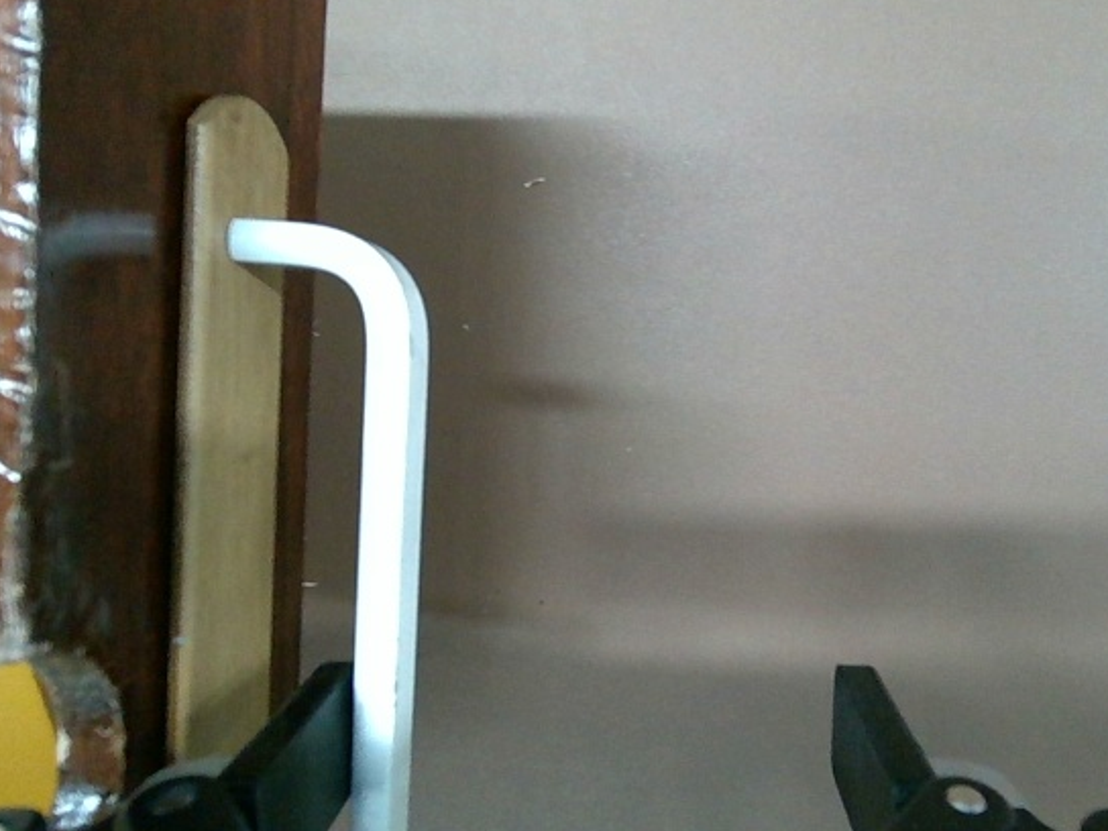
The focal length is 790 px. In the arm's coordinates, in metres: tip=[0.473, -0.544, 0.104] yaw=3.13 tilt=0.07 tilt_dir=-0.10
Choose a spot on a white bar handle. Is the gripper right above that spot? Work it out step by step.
White bar handle: pixel (377, 803)
Spot straight below the gripper: (648, 537)
Gap right in the picture ≈ -0.035 m
Gap up in the picture ≈ -0.006 m
Picture right, in the arm's axes = (cos(yaw), sin(yaw)) = (cos(3.13), sin(3.13)) = (-1.000, 0.012)
Picture up, in the arm's axes = (-sin(yaw), cos(yaw)) = (-0.012, -1.000)
Move = gap right * picture right + gap up * picture up = -0.035 * (-1.000, 0.012) + (-0.006) * (-0.012, -1.000) = (0.035, 0.006) m
New position = tip + move = (0.473, -0.544) + (0.035, 0.006) = (0.508, -0.538) m
Length of the move = sqrt(0.035^2 + 0.006^2) = 0.036 m
Lined up (within 0.02 m)? 0.036 >= 0.02, so no
